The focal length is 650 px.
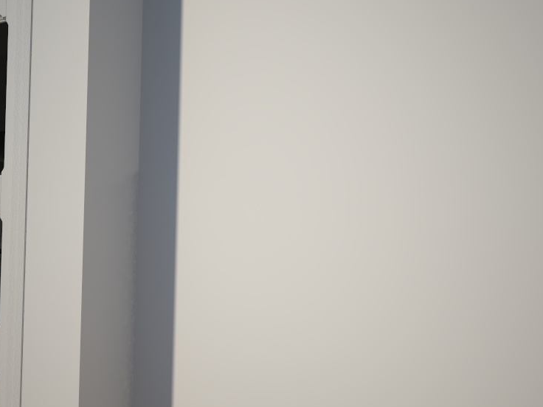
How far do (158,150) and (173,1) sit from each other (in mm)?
404

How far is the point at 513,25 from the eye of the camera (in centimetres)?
140

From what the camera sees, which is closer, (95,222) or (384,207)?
(384,207)

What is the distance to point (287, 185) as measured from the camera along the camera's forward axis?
5.26ft

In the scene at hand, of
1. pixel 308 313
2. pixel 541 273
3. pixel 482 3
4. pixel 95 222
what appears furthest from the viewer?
pixel 95 222

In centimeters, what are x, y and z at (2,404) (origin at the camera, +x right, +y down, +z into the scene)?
(-76, 56, 178)

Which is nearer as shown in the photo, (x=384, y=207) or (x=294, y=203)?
(x=384, y=207)

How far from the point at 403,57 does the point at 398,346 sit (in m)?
0.65

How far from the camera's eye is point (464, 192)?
1.41 m

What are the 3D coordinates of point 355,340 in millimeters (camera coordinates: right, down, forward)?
(193, 313, 1482)

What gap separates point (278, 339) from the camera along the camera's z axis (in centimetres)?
157

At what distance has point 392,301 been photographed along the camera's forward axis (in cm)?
145

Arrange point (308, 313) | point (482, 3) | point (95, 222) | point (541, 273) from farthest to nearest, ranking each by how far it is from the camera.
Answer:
point (95, 222) → point (308, 313) → point (482, 3) → point (541, 273)

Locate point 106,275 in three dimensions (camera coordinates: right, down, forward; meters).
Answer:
(-0.43, 0.19, 1.69)

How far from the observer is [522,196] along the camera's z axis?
4.44 ft

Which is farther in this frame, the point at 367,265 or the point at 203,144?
the point at 203,144

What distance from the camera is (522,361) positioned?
132 centimetres

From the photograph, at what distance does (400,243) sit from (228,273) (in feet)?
1.48

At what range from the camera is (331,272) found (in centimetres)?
153

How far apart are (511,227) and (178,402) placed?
938 mm

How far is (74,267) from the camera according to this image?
1.62m

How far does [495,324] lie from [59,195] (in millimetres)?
1091

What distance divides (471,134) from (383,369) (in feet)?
1.78
